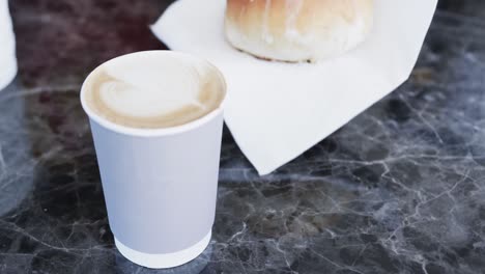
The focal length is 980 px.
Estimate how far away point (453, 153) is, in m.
0.726
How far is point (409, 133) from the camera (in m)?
0.749
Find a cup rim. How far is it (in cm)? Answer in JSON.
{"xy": [161, 130], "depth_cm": 53.8}
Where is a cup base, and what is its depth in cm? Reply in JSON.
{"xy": [164, 256], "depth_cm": 61.0}
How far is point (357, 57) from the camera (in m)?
0.731
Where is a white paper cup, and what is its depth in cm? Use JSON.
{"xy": [160, 184], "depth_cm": 56.6}
